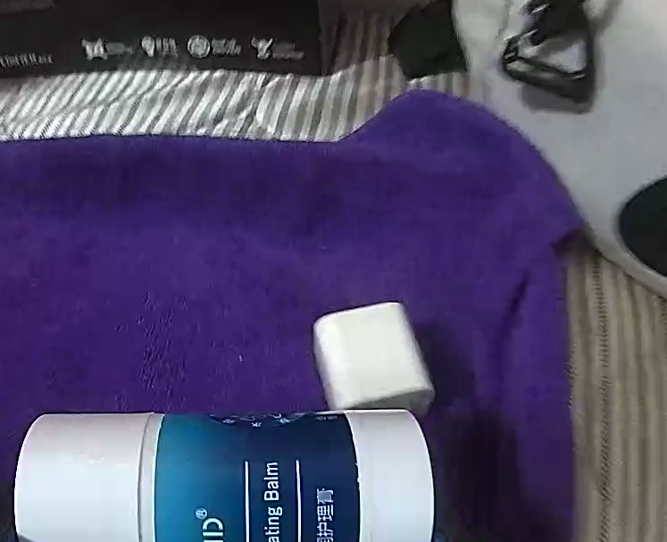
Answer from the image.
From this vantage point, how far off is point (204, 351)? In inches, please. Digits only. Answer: 7.0
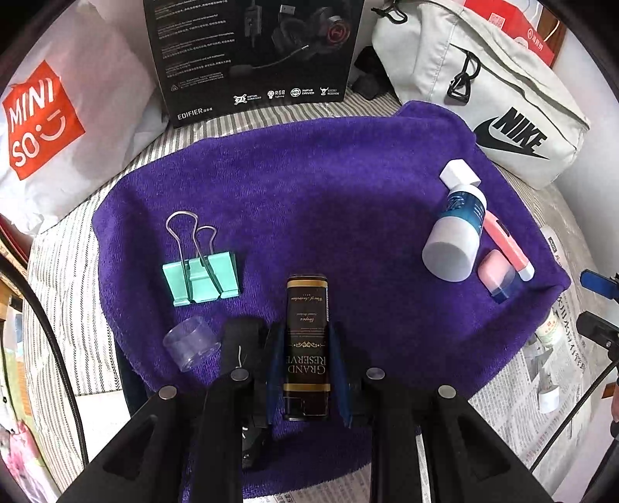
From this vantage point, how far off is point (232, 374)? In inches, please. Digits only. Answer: 3.1
